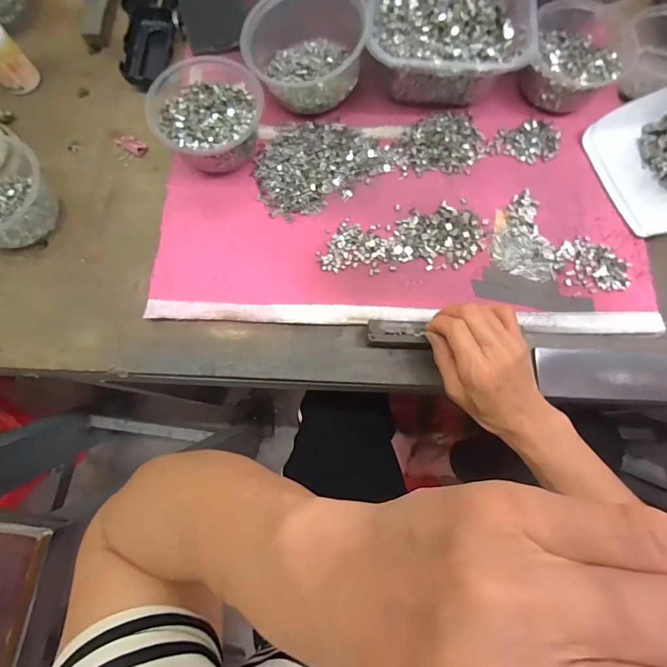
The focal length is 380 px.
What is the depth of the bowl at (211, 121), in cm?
41.7
